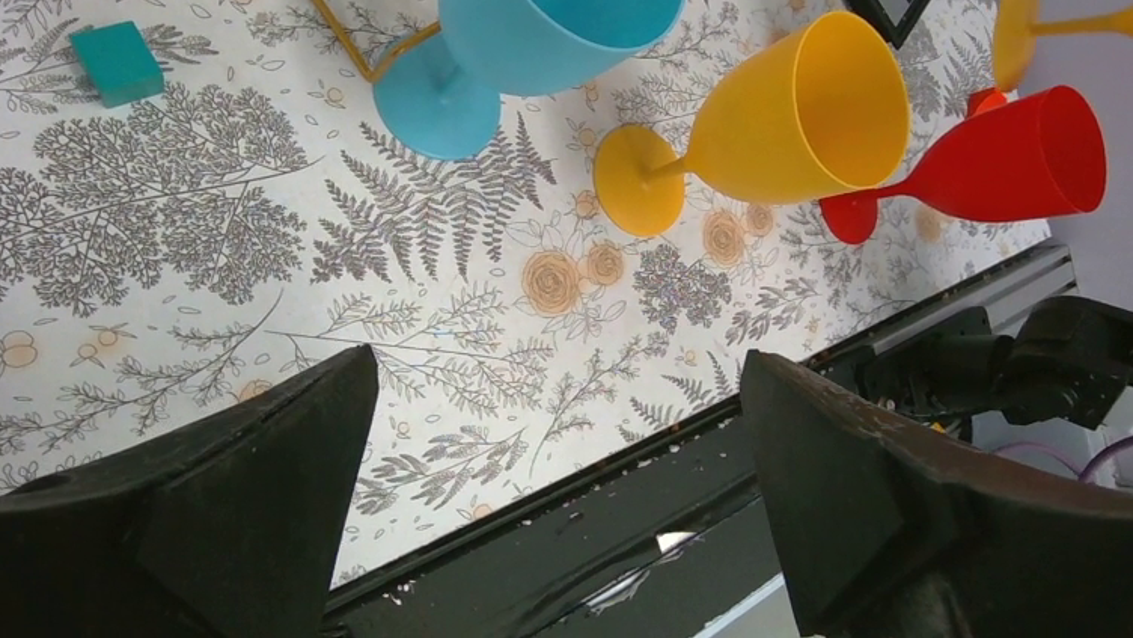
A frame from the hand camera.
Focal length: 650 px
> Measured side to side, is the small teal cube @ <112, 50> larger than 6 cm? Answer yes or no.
No.
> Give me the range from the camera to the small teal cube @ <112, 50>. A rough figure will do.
Looks like 27 cm.
